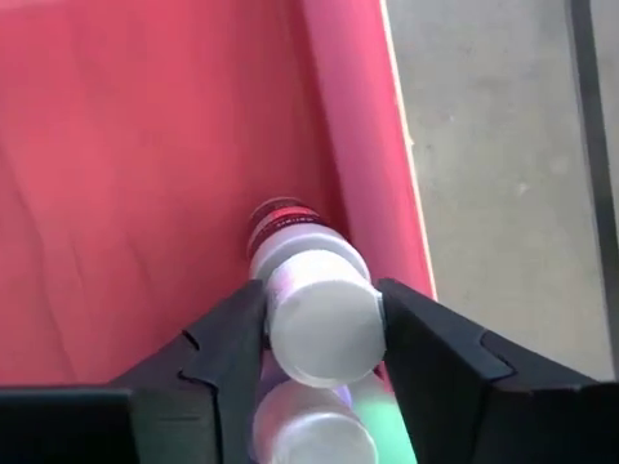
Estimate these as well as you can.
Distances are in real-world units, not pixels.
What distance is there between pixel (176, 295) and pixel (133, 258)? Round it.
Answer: 1 in.
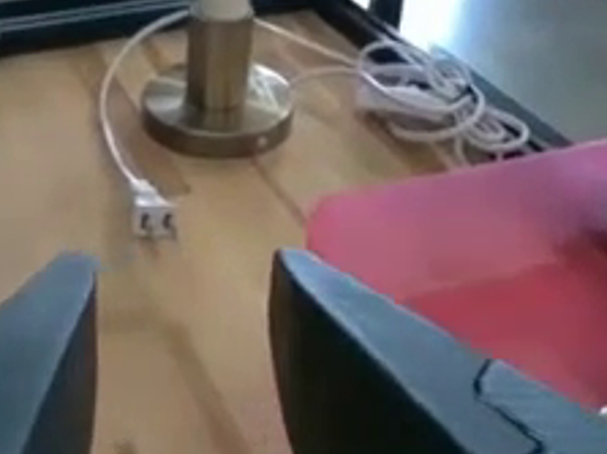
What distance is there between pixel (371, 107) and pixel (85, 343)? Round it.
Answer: 20 in.
